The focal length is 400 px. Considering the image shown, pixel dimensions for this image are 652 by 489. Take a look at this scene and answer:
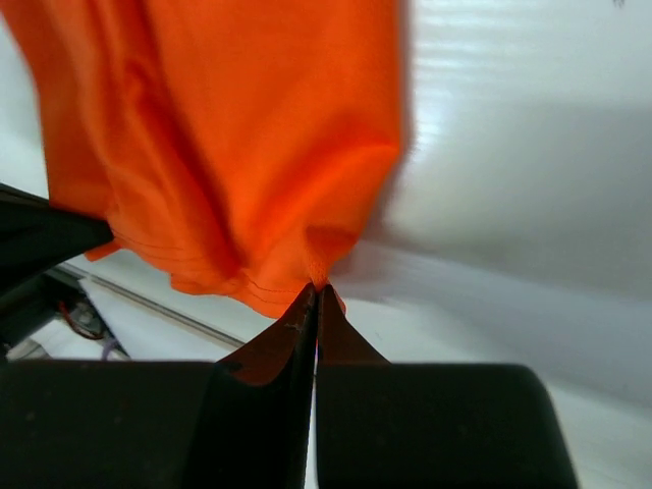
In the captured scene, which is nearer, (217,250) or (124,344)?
(217,250)

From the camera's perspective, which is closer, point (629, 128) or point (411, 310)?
point (629, 128)

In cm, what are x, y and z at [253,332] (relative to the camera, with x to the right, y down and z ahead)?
(-5.2, 5.8, 25.5)

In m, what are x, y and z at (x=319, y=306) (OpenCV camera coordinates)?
(-0.005, 0.020, 0.122)

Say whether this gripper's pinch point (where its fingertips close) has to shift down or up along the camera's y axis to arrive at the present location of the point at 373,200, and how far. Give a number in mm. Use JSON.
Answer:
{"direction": "up", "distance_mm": 34}

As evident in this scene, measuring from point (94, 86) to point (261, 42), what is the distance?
3.60 inches

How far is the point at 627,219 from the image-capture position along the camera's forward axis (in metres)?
0.108

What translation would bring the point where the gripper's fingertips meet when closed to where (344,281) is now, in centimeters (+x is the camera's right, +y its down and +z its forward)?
(1.0, -0.1, 3.3)

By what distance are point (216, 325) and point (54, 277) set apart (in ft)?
0.732

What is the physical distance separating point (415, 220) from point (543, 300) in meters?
0.051

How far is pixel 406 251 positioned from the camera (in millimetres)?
154

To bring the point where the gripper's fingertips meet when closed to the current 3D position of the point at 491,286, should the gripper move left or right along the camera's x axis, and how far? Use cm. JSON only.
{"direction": "right", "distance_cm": 6.2}

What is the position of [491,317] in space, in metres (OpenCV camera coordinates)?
(0.059, 0.029, 0.151)

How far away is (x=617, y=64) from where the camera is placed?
0.092 metres

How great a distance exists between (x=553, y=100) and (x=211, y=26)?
115 mm

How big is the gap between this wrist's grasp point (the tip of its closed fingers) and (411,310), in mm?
45

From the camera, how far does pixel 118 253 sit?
0.971ft

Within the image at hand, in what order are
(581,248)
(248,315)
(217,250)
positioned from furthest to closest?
(248,315), (217,250), (581,248)

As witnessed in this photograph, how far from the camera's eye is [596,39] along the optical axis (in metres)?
0.091

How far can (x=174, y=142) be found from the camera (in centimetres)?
17.9

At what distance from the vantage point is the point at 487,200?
12.6cm

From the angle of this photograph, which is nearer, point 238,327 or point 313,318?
point 313,318

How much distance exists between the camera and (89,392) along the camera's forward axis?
0.107 feet

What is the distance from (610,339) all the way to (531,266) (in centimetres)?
3.6

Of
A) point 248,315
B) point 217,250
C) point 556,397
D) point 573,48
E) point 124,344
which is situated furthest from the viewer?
point 124,344

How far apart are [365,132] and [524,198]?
0.054 meters

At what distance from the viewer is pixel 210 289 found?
0.218 m
